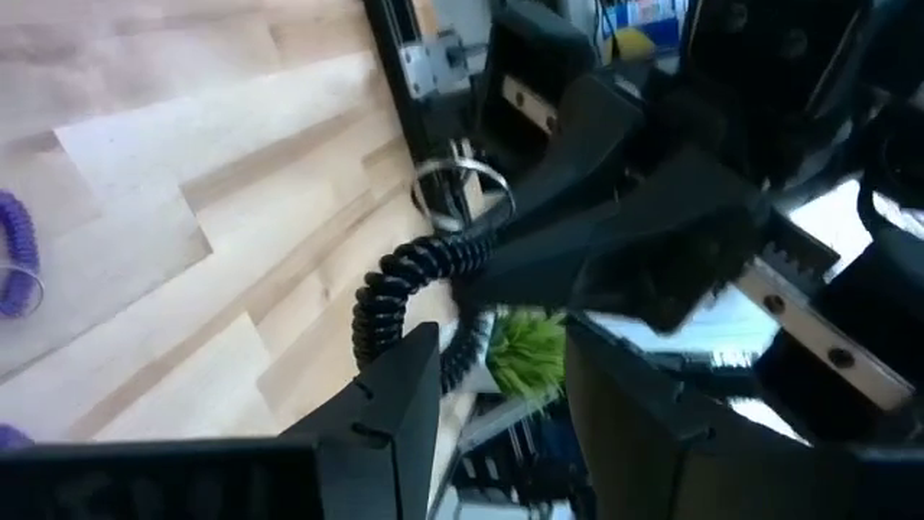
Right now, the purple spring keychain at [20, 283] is 22 cm from the gripper tips.
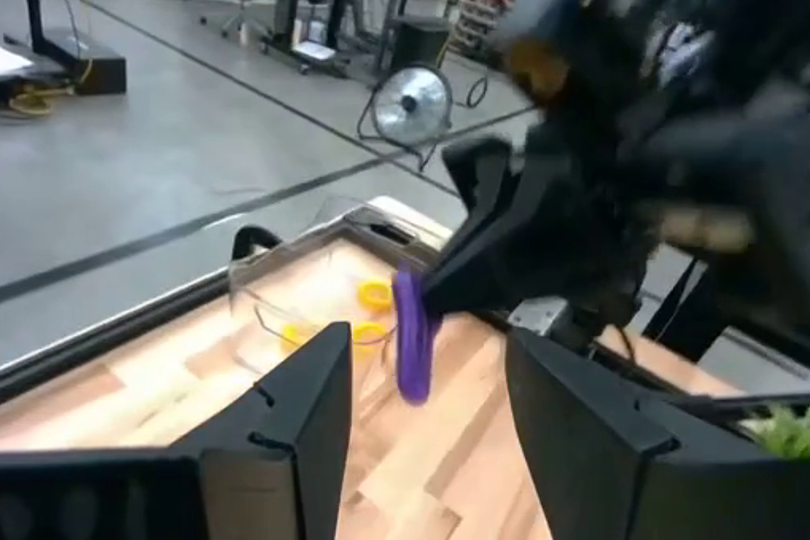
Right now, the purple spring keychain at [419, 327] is 8 cm from the gripper tips.
